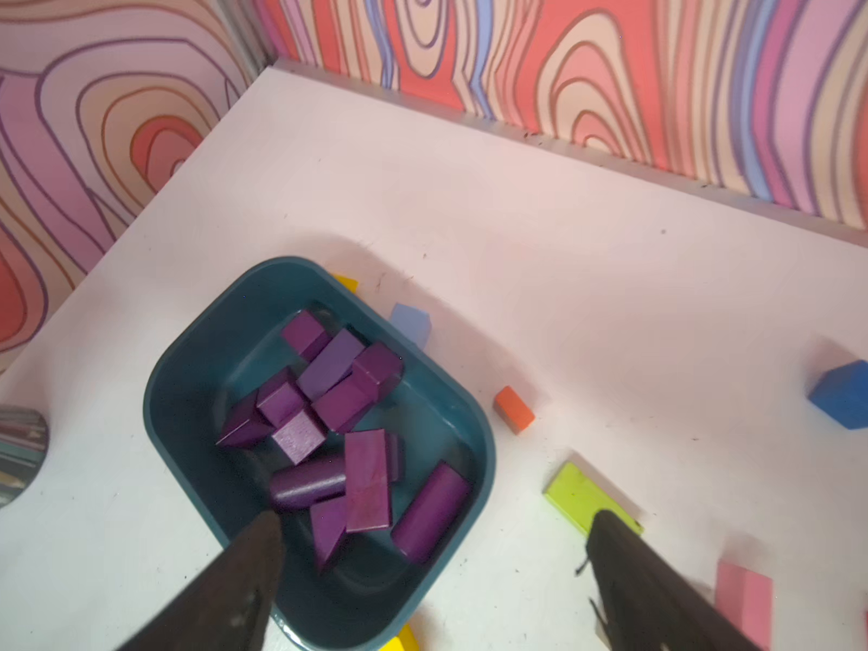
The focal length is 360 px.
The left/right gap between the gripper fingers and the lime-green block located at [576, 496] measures 10 cm right.
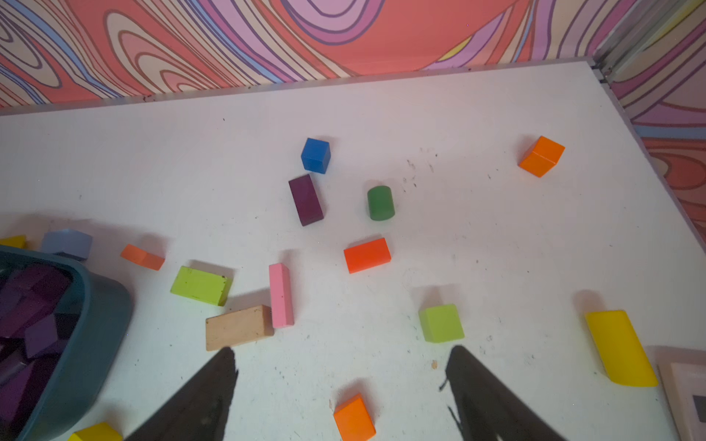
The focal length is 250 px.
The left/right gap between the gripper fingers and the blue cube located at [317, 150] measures 3 cm left.
